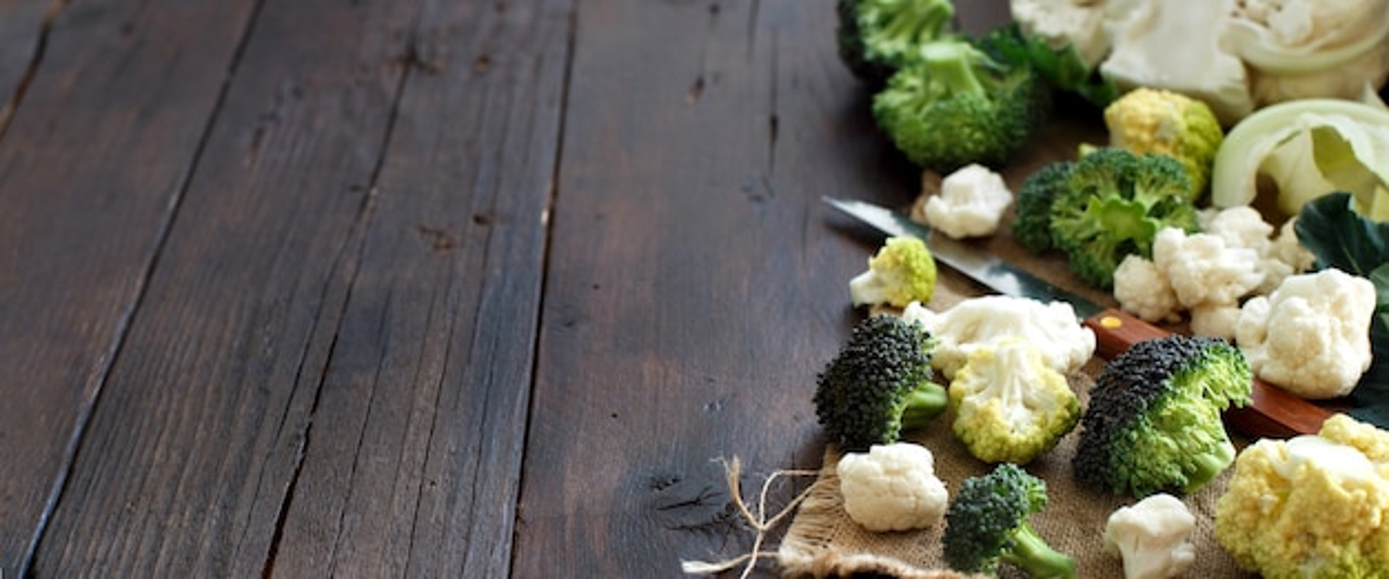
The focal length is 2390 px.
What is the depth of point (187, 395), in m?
0.919
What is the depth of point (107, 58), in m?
1.158
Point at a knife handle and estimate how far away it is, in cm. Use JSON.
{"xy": [1245, 418], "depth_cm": 86.6}
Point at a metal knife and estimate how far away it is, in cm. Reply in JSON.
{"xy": [1090, 313], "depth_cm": 92.5}
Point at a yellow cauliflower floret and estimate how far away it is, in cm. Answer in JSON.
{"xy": [1168, 129], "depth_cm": 99.0}
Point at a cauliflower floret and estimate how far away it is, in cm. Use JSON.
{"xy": [1001, 324], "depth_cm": 89.3}
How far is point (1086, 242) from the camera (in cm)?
95.6
